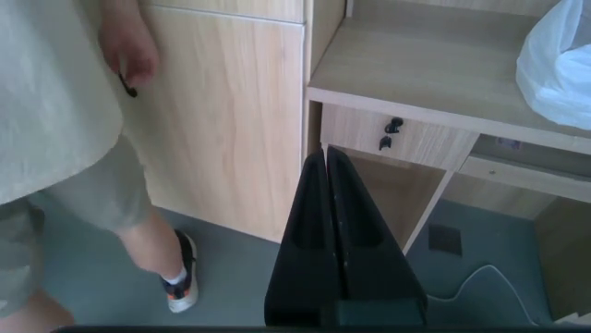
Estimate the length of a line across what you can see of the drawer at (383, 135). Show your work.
Physical size ≈ 28.0 cm
Edges: (322, 123), (468, 152)
Apparent size = √((468 - 322)² + (152 - 123)²) = 149 px
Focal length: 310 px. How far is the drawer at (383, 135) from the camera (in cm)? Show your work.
Depth = focal length × physical size / apparent size = 310 × 28.0 / 149 = 58.3 cm
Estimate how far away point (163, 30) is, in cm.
55.1
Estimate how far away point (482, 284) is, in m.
1.007
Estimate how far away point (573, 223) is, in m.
0.936
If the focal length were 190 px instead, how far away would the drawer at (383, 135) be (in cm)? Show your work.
Depth = focal length × physical size / apparent size = 190 × 28.0 / 149 = 35.7 cm
